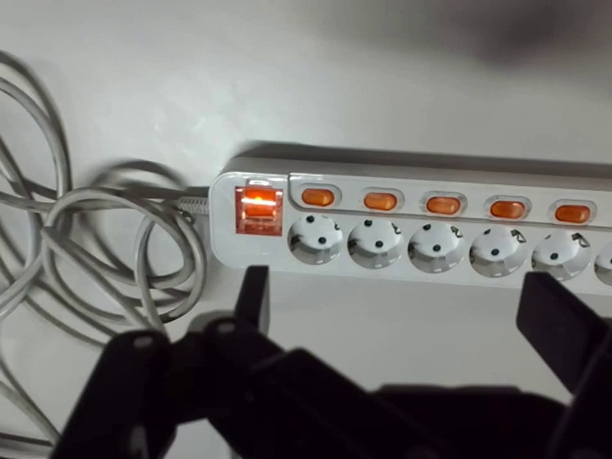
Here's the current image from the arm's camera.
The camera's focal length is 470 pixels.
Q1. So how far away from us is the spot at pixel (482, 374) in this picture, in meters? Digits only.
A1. 0.415

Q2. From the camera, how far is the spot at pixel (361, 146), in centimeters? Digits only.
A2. 33.7

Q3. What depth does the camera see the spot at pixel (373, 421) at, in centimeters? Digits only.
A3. 7.7

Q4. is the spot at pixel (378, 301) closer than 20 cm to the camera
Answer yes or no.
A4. no

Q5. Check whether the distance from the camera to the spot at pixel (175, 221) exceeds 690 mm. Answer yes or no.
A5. no

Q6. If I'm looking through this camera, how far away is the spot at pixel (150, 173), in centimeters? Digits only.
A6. 35.8

